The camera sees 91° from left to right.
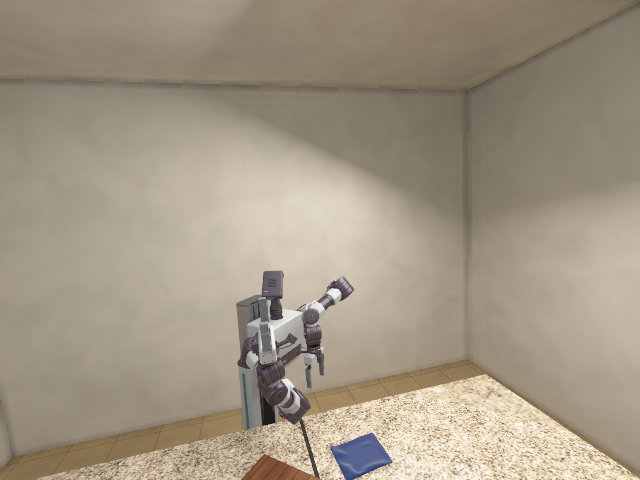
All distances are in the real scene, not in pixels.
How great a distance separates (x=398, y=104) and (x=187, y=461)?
9.535ft

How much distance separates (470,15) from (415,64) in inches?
24.04

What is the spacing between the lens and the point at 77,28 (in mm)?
1601

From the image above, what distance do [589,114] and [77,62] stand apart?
3221mm

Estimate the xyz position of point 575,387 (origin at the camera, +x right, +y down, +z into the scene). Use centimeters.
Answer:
(181.1, 104.5, 222.5)

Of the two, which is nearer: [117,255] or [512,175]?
[117,255]

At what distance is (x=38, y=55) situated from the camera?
1840 mm

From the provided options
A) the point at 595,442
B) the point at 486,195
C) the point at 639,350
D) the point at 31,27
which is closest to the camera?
the point at 31,27

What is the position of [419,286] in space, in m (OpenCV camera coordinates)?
(0.974, 0.455, 3.073)

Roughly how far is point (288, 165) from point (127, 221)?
1.32 m

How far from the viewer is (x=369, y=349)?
9.862ft

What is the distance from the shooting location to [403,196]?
2932mm

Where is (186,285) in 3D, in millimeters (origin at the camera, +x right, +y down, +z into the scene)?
(-1077, 367, 2533)

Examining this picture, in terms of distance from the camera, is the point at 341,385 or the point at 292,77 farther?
the point at 341,385

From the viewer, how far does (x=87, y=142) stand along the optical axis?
226.6cm

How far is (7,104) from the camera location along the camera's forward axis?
2.13 metres

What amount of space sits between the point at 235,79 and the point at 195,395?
2.57 meters

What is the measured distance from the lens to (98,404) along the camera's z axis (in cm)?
246.0

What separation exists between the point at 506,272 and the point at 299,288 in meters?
1.80

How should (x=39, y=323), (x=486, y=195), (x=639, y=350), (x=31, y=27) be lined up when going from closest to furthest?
(x=31, y=27) → (x=639, y=350) → (x=39, y=323) → (x=486, y=195)

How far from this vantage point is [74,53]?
1843 millimetres

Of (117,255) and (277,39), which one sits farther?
(117,255)

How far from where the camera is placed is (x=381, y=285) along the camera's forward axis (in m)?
2.97
